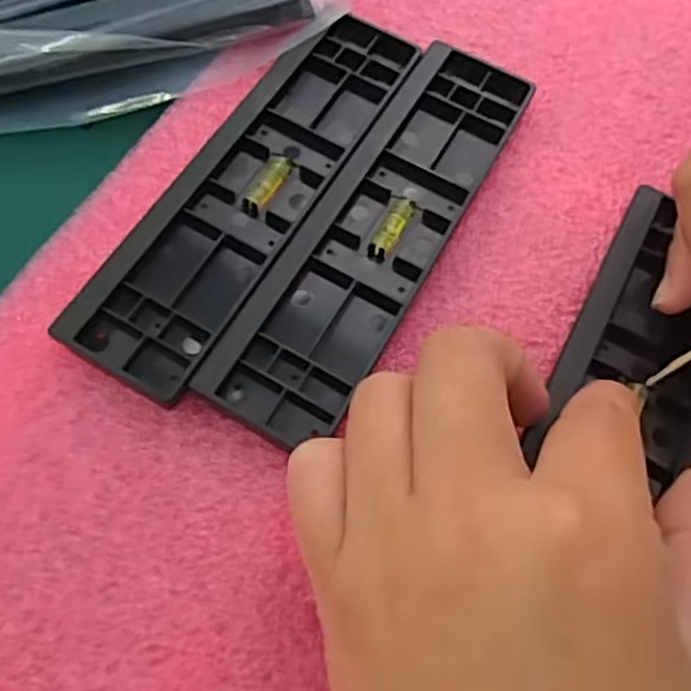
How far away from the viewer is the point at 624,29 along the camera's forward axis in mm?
291

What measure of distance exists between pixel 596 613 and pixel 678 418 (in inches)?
4.36

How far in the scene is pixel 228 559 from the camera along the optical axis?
196mm

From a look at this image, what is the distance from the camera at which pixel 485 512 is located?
0.142m

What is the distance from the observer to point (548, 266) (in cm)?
24.3

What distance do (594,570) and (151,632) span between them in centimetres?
11.2

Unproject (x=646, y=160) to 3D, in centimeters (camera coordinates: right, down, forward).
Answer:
(10.8, -6.7, 26.5)

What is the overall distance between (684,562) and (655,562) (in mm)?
47

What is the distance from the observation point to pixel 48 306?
0.718 feet

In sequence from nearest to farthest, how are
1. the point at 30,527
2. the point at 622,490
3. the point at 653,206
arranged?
the point at 622,490
the point at 30,527
the point at 653,206

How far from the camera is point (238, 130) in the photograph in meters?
0.241

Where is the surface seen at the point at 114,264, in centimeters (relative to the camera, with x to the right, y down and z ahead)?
(-7.0, -2.5, 22.0)

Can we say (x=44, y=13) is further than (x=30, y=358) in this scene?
Yes

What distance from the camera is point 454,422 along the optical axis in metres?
0.157

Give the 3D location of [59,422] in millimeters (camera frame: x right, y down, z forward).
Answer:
(-80, 21, 206)

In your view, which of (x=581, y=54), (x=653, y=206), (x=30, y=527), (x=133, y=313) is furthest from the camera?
(x=581, y=54)

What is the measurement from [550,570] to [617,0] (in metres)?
0.257

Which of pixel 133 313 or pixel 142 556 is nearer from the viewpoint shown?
pixel 142 556

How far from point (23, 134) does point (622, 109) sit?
22.2 centimetres

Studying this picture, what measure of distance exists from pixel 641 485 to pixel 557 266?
11.0 cm

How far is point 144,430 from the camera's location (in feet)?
0.681

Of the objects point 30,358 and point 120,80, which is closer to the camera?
point 30,358

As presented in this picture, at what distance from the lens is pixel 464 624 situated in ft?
0.450
